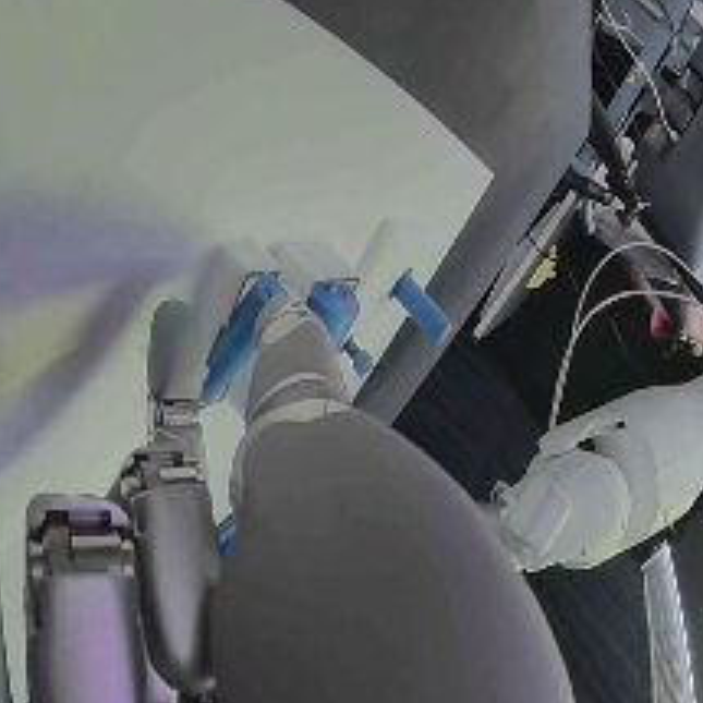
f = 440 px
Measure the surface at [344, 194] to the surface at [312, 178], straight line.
Approx. 2.8 centimetres
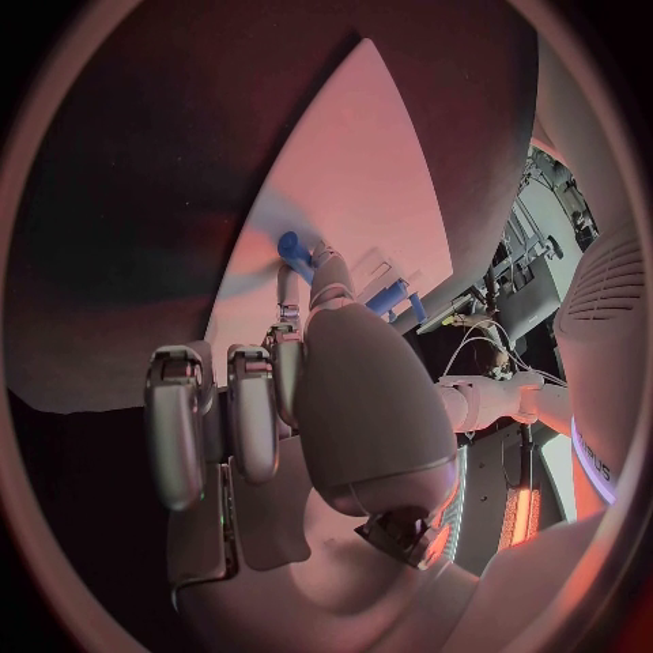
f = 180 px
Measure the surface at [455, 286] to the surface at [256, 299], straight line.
Approx. 52.4 centimetres
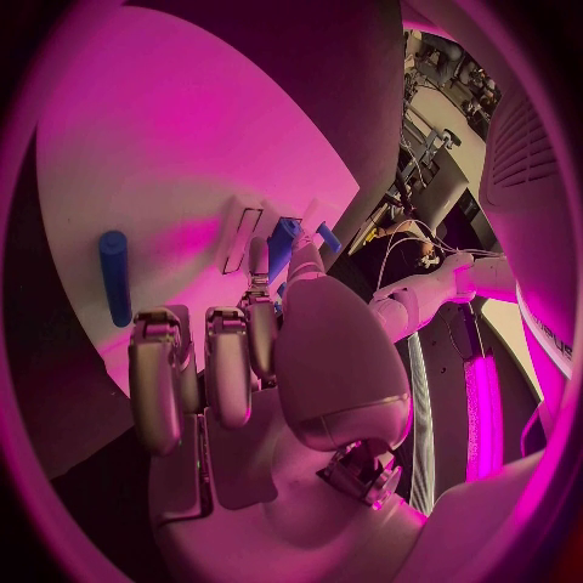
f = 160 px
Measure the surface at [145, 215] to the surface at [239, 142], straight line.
Approx. 6.1 centimetres
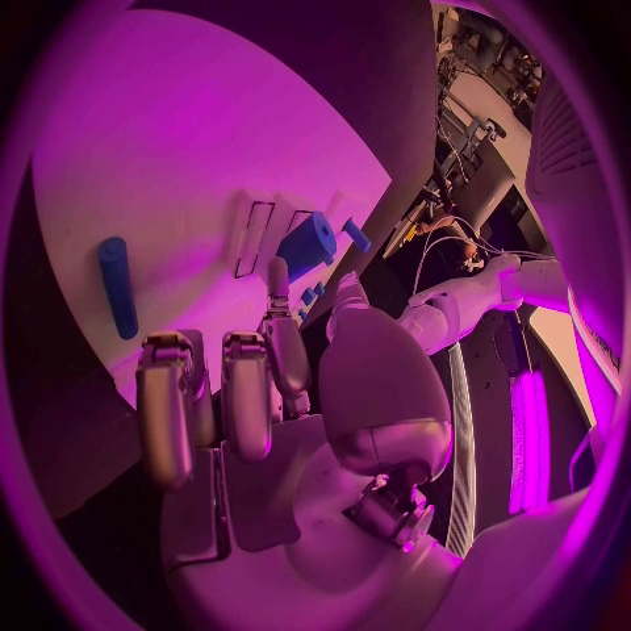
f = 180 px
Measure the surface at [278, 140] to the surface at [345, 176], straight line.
Approx. 9.9 centimetres
